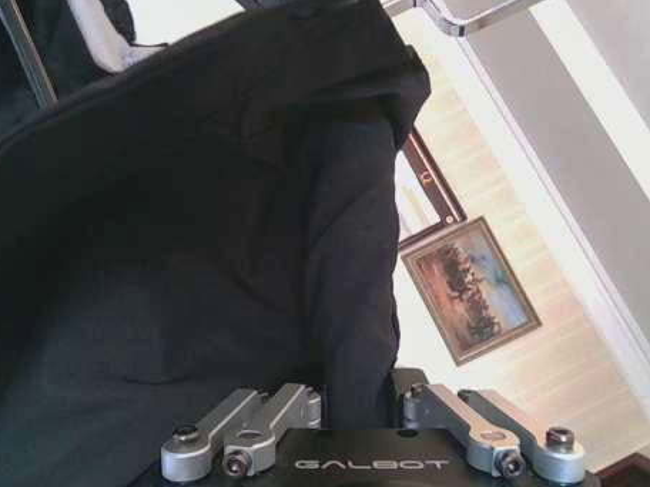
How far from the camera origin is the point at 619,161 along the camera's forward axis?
2.83m

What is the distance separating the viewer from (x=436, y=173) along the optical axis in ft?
12.40

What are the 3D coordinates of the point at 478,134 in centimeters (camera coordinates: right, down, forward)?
(106.1, -75.6, 386.9)

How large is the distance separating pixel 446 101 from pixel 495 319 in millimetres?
1544

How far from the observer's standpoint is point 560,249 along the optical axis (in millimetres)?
3706

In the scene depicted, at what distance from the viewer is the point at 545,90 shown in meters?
3.20

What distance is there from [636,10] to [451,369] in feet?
7.50

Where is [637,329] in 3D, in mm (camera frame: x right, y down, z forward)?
(2010, 555, 3548)

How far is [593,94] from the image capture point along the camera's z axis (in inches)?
110.11

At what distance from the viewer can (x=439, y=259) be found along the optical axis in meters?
3.75

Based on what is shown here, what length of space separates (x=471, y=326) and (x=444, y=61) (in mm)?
1869

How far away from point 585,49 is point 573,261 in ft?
4.75

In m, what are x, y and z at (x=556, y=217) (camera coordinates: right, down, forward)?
(1.556, -0.177, 3.739)

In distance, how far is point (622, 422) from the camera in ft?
11.52

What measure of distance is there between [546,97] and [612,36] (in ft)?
2.12

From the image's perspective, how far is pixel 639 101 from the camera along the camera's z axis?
265.3 centimetres

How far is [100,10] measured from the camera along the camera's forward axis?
3681 mm

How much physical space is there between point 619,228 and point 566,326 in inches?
30.86
